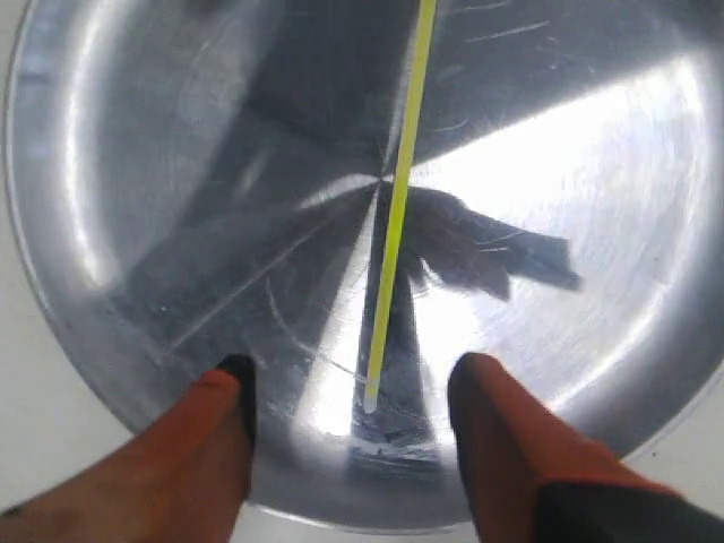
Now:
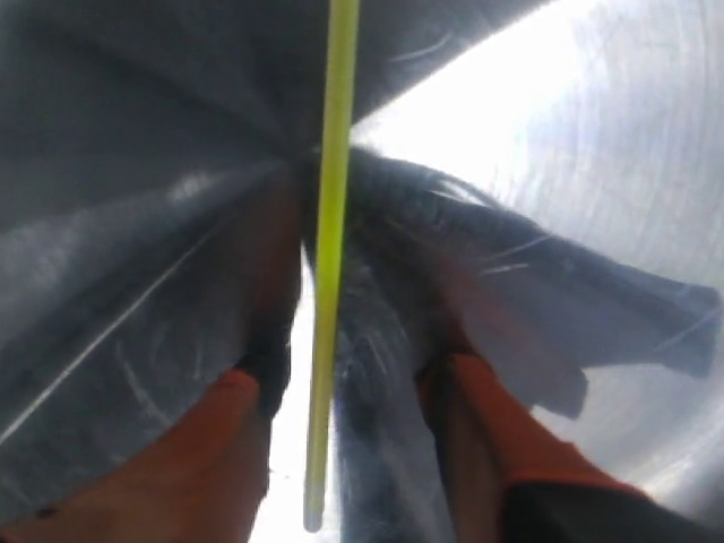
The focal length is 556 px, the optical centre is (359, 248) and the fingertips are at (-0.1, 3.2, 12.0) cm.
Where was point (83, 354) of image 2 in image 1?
[247, 284]
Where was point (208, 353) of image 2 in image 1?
[319, 290]
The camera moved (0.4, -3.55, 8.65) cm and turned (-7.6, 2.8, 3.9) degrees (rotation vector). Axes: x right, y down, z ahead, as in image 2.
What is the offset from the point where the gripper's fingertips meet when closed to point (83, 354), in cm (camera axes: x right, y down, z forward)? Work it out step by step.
Same point in image 1: (247, 284)
Lens distortion: small
With the camera's turn undone = (247, 284) rotated by (7.6, -2.8, -3.9) degrees = (219, 219)
Disparity in x = 219 - 83 = 136 px
Pixels from centre = 219 - 359 = -140 px
Depth = (focal length * move right - pixels from centre * move ahead) / disparity = (556 * 0.4 - (-140) * 8.65) / 136 = (222.4 - (-1211)) / 136 = 1433.4 / 136 = 10.5 cm
Right of the camera = (x - centre x) * depth / focal length = (83 - 359) * 10.5 / 556 = -5.2 cm
Down from the camera = (y - centre y) * depth / focal length = (354 - 248) * 10.5 / 556 = 2.0 cm
From the fingertips = (right, down, depth) - fingertips = (-5.2, 2.0, 10.5) - (-0.1, 3.2, 12.0) = (-5.1, -1.2, -1.5) cm
If I closed now, would that point be between the fingertips? no
